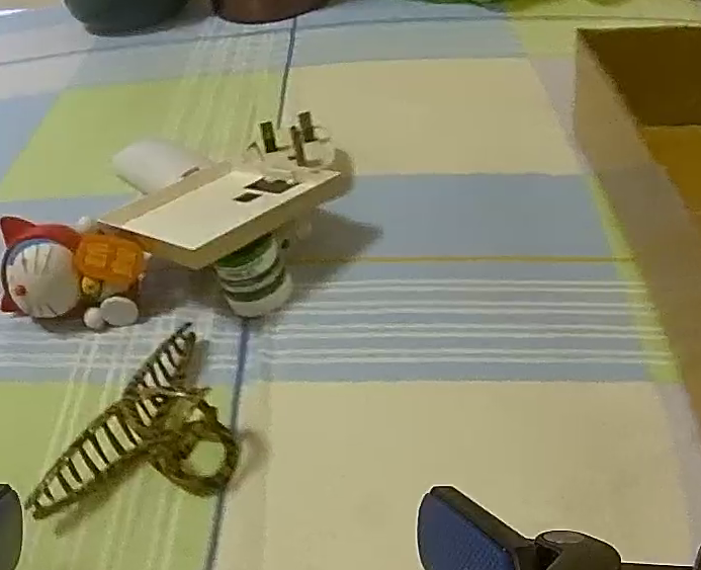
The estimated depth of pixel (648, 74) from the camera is 41 cm.
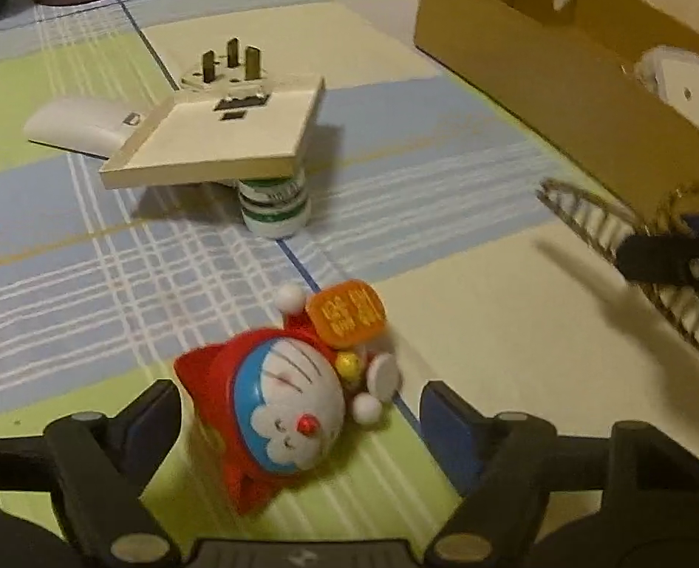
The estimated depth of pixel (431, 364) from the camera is 21 cm.
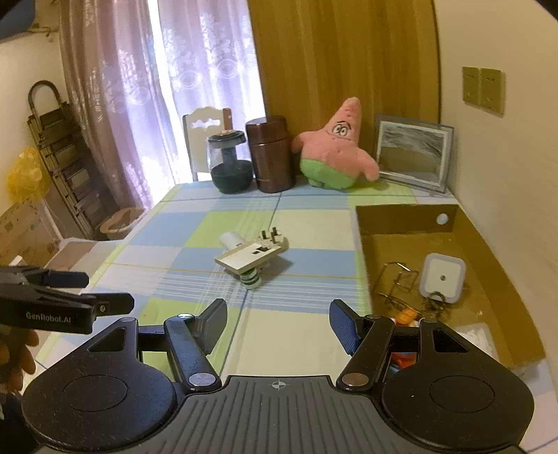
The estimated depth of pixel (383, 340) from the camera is 8 cm.
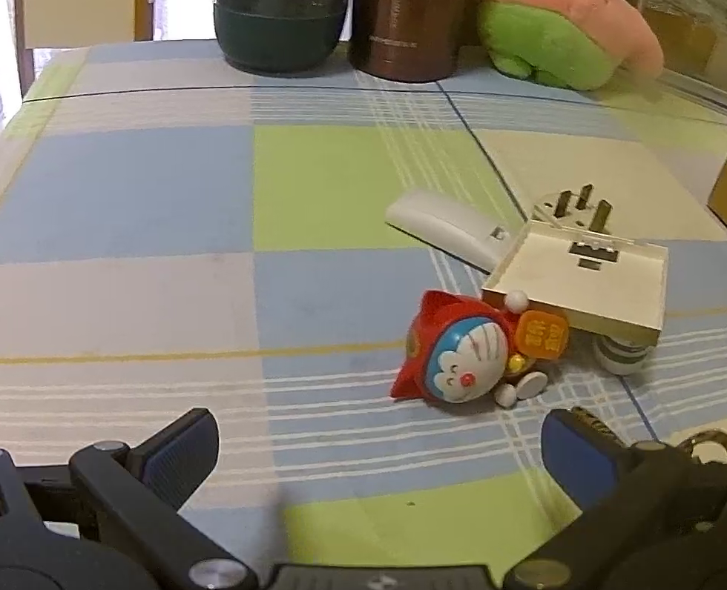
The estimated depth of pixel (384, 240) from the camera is 32 cm.
